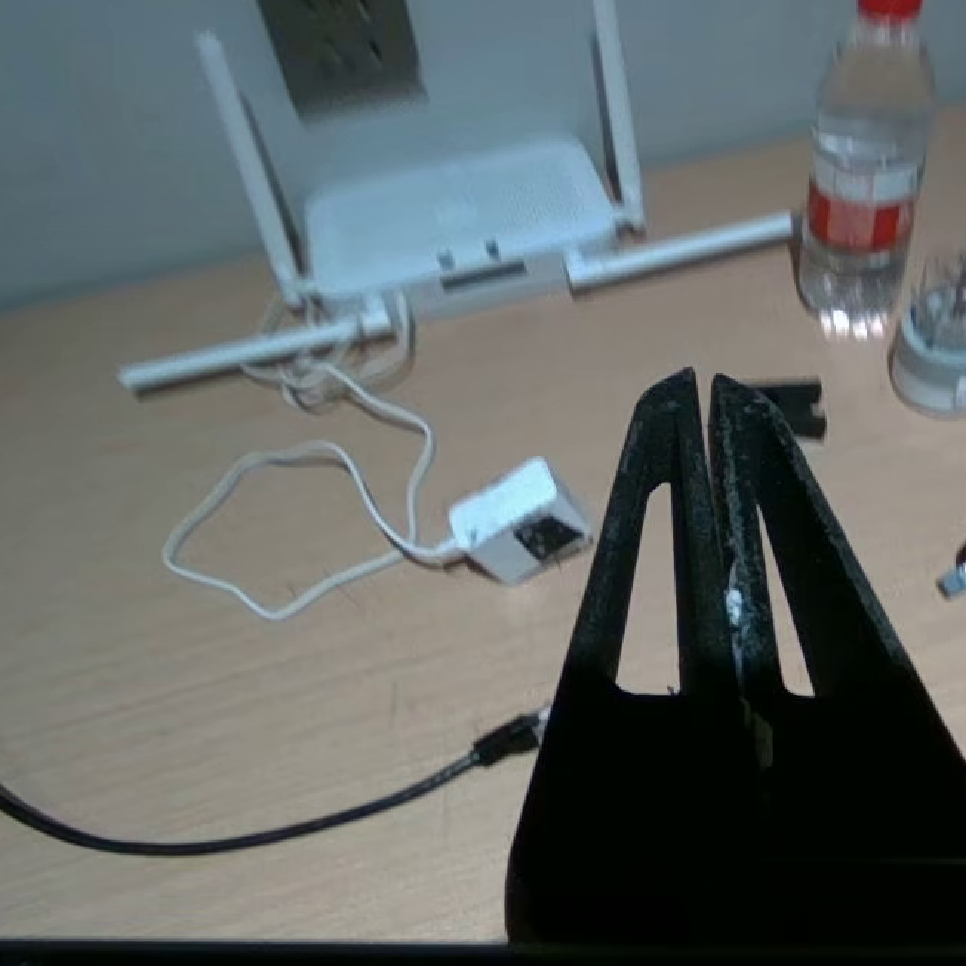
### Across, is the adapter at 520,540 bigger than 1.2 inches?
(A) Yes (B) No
A

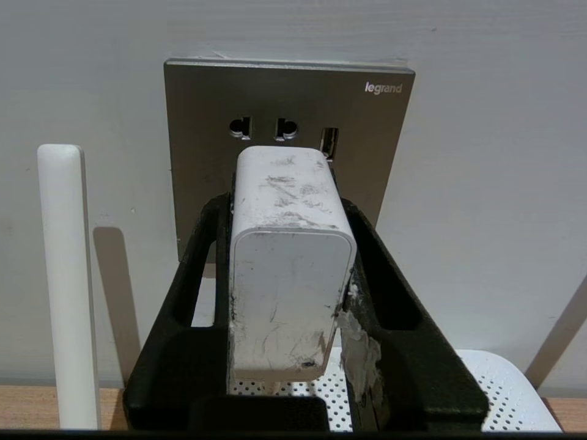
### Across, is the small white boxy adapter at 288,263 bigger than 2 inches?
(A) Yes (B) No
B

